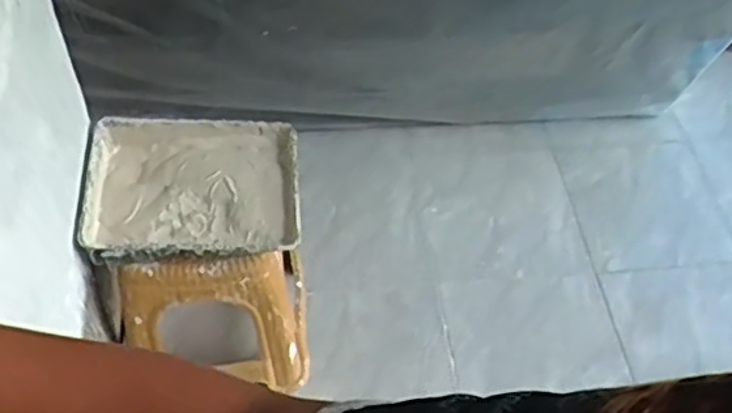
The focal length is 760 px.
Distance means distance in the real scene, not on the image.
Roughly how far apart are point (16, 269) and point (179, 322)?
0.89 metres

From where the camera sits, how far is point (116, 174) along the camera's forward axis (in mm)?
1362

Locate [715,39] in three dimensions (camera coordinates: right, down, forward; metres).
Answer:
(0.668, -0.318, 1.446)

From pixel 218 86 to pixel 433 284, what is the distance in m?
0.66

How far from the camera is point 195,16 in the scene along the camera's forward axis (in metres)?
1.50

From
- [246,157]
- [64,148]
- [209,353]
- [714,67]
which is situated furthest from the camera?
[209,353]

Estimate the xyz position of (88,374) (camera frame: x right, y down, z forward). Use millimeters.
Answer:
(-124, 75, 339)

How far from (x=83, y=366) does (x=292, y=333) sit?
3.807 ft

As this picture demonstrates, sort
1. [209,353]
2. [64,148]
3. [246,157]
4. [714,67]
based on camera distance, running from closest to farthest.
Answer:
[64,148], [246,157], [714,67], [209,353]

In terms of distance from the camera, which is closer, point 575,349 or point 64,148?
point 64,148

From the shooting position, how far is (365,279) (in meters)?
1.73

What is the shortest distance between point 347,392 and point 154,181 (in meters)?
0.61

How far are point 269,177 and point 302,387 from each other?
51.7 cm

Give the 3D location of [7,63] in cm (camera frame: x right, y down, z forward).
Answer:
(-43.9, -17.5, 92.6)

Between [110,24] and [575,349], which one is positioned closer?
[110,24]

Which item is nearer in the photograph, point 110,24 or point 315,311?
point 110,24

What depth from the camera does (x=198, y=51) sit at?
1.59m

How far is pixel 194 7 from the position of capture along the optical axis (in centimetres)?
147.2

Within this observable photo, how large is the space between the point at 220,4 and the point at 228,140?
0.30 meters

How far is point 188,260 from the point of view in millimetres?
1242

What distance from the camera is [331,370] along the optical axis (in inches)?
64.16

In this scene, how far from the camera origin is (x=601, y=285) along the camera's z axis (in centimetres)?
170.3

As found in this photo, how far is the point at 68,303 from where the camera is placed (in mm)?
1130
